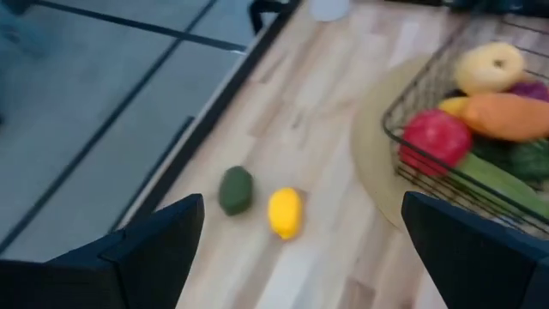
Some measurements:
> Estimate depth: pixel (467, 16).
0.539 m
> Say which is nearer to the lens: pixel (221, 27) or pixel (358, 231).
Pixel (358, 231)
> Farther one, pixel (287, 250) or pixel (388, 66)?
Pixel (388, 66)
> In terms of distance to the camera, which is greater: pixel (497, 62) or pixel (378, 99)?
Pixel (378, 99)
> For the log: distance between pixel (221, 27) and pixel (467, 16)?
1.900 m
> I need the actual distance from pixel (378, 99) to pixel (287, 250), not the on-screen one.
0.299 m
